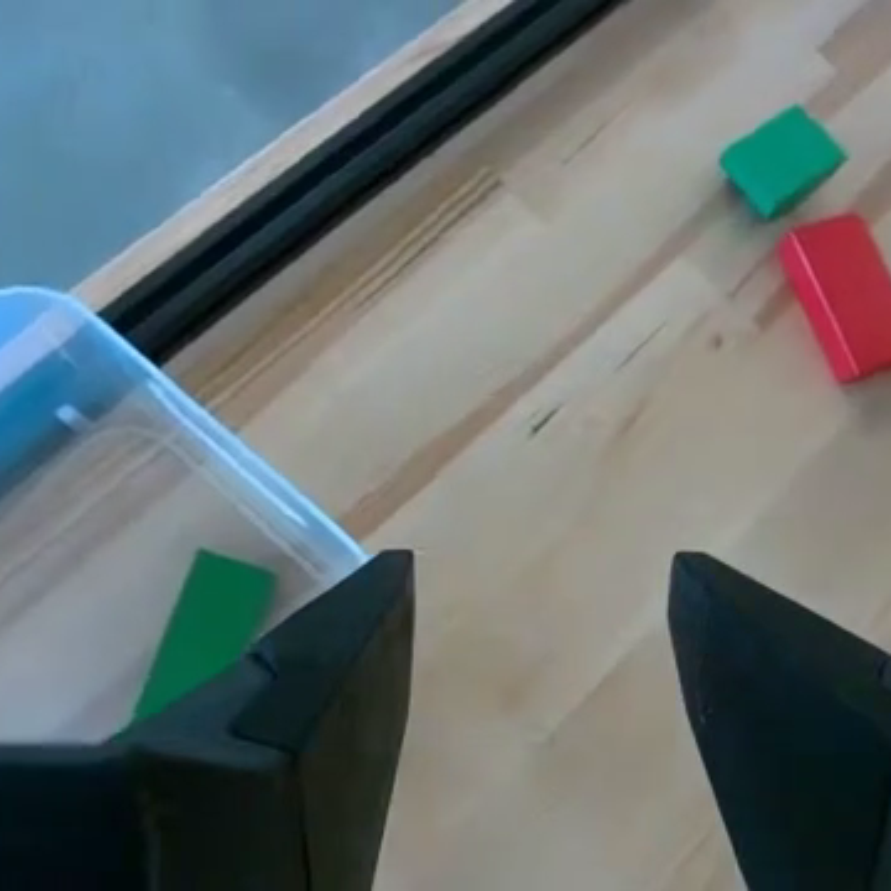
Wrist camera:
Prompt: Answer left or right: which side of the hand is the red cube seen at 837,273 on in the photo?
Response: right

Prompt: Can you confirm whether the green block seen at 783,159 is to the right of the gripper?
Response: yes

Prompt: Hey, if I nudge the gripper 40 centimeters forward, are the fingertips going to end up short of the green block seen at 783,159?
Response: no

